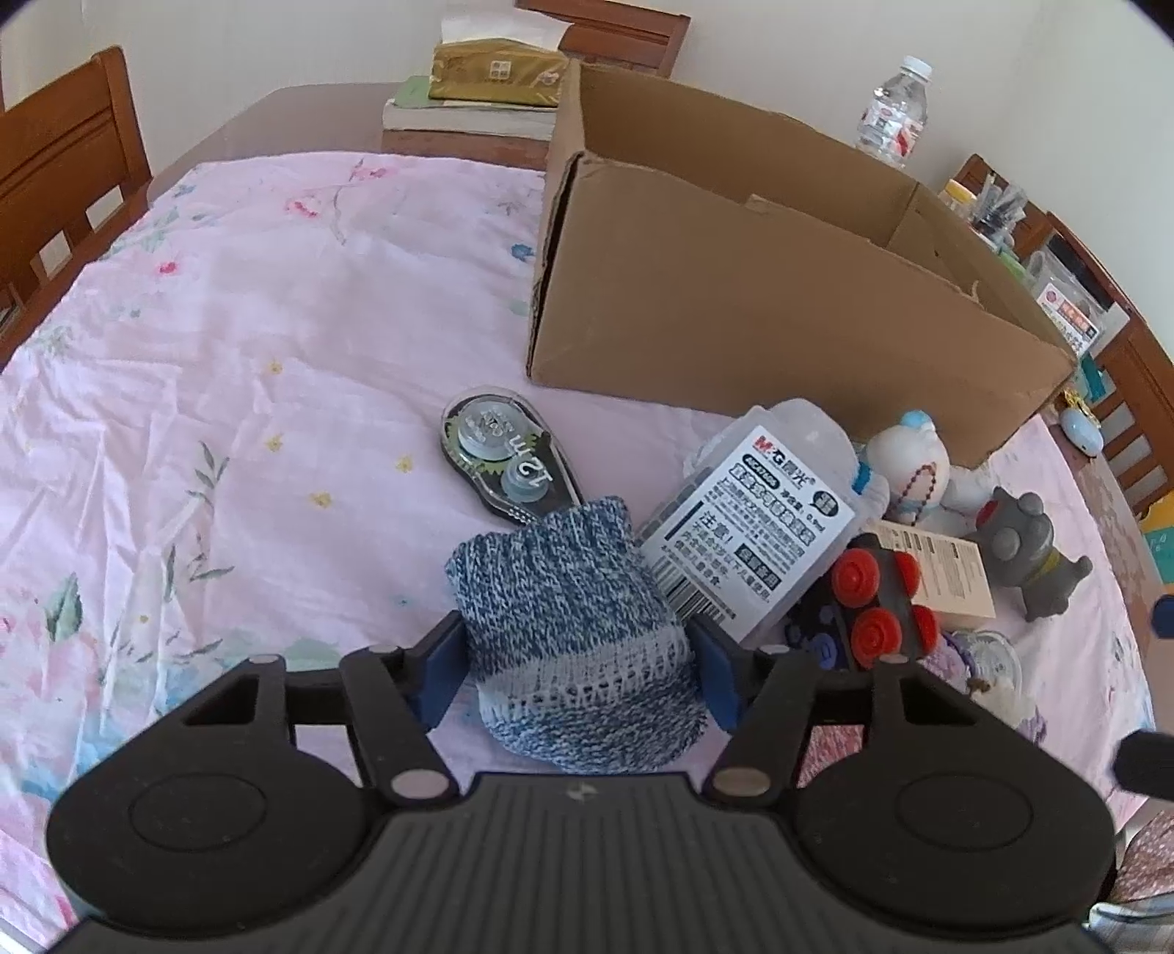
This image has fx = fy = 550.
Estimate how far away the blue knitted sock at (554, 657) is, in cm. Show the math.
True span ≈ 5.2 cm
Endpoints: (474, 682), (677, 619)
Span in the image = √((677 − 474)² + (682 − 619)²) = 213 px
Depth = focal length × true span ÷ span in the image = 550 × 5.2 ÷ 213 = 13.4 cm
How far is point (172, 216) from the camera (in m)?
0.26
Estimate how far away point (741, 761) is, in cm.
6.3
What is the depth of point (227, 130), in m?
0.37
